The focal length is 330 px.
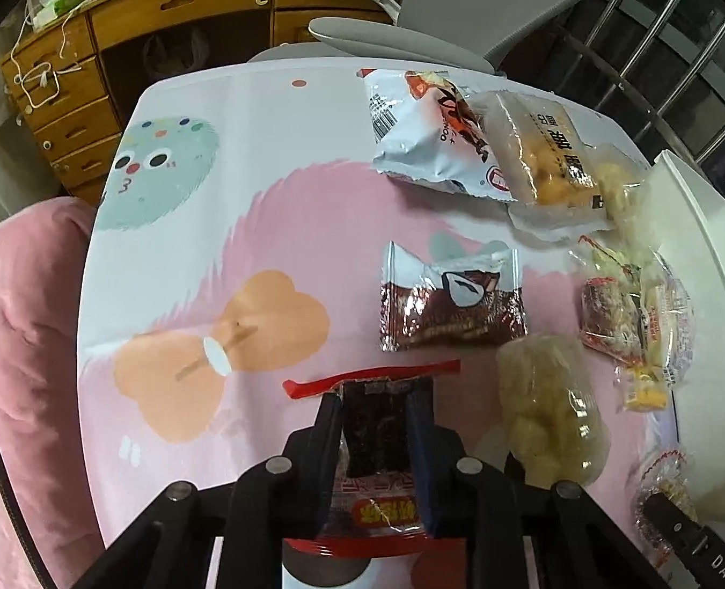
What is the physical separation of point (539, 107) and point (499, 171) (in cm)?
7.8

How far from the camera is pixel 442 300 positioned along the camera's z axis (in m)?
0.151

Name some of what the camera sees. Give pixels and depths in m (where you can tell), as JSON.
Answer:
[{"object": "pale puffed bag", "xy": [547, 413], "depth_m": 0.122}, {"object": "white chips bag", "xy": [423, 133], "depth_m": 0.154}, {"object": "yellow puff packet", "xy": [547, 161], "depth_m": 0.176}, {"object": "wooden drawer cabinet", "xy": [74, 92]}, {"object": "pink cushion", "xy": [5, 359]}, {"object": "pink cartoon tablecloth", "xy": [198, 237], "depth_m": 0.167}]

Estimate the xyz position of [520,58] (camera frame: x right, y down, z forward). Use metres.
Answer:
(0.386, -0.601, 0.600)

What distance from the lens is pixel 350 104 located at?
0.773 feet

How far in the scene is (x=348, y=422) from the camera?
0.328ft

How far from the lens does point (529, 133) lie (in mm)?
176

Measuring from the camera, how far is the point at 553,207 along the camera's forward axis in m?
0.177

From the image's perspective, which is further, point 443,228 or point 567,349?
point 443,228

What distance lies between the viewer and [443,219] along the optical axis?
196 millimetres

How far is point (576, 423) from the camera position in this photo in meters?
0.116

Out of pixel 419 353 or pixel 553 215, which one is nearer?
pixel 419 353

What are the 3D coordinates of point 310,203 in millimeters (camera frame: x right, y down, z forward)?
(-30, -53, 186)

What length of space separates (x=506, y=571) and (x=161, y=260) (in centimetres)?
19.4

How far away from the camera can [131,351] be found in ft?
0.444

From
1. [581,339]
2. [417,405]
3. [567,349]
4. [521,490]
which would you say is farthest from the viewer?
[581,339]

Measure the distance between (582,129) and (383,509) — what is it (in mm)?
455

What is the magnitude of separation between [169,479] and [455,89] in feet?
0.848
